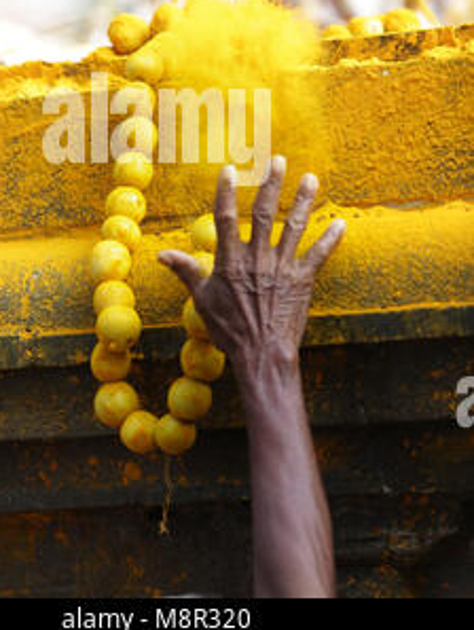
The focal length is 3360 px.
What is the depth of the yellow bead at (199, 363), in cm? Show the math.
Edge pixels: (180, 361), (225, 361)
Actual size ≈ 4.4 cm
Apparent size = 225 − 180 = 45 px
Depth = focal length × actual size ÷ apparent size = 3360 × 4.4 ÷ 45 = 328.5 cm
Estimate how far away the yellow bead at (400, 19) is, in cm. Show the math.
Edge pixels: (383, 23), (419, 19)
Actual size ≈ 3.9 cm
Apparent size = √((419 − 383)² + (23 − 19)²) = 36 px
Depth = focal length × actual size ÷ apparent size = 3360 × 3.9 ÷ 36 = 364.0 cm
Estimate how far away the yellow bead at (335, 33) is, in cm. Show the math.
Edge pixels: (323, 34), (350, 32)
Actual size ≈ 2.9 cm
Apparent size = √((350 − 323)² + (34 − 32)²) = 27 px
Depth = focal length × actual size ÷ apparent size = 3360 × 2.9 ÷ 27 = 360.9 cm
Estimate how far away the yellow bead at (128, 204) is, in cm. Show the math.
Edge pixels: (105, 204), (146, 204)
Actual size ≈ 4.1 cm
Apparent size = 146 − 105 = 41 px
Depth = focal length × actual size ÷ apparent size = 3360 × 4.1 ÷ 41 = 336.0 cm
